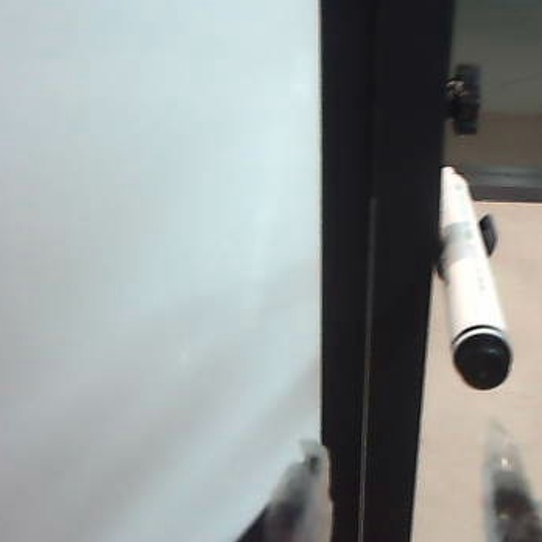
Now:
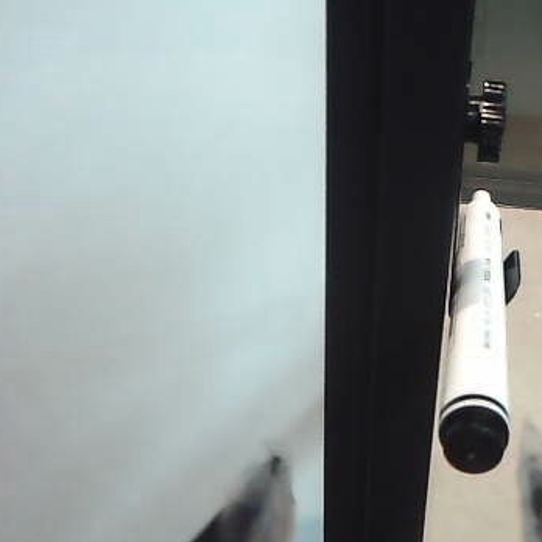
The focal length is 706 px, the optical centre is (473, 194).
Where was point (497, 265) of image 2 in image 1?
[475, 227]
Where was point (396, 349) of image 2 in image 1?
[391, 306]
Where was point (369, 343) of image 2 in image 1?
[366, 304]
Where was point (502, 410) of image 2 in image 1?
[503, 336]
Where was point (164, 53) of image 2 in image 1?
[171, 50]
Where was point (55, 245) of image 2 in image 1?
[62, 235]
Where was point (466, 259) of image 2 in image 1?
[447, 223]
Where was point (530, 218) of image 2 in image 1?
hidden
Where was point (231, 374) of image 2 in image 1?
[233, 346]
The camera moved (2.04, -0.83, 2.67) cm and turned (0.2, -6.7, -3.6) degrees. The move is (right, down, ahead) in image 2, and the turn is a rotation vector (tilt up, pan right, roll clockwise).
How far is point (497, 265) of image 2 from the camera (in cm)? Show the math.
Same point in image 1: (475, 227)
Lens distortion: small
With the camera's turn undone = (475, 227) rotated by (-0.2, 6.7, 3.6) degrees = (556, 232)
Shift in x = 556 - 497 = 59 px
Pixels from centre = 556 - 473 = 83 px
Depth = (focal length * move right - pixels from centre * move ahead) / shift = (706 * 2.04 - 83 * 2.67) / 59 = (1440.24 - 221.61) / 59 = 1218.63 / 59 = 20.7 cm
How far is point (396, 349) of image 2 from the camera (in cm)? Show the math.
Same point in image 1: (391, 306)
Lens distortion: small
With the camera's turn undone = (391, 306) rotated by (-0.2, 6.7, 3.6) degrees = (467, 305)
Shift in x = 467 - 396 = 71 px
Pixels from centre = 467 - 473 = -6 px
Depth = (focal length * move right - pixels from centre * move ahead) / shift = (706 * 2.04 - (-6) * 2.67) / 71 = (1440.24 - (-16.02)) / 71 = 1456.26 / 71 = 20.5 cm
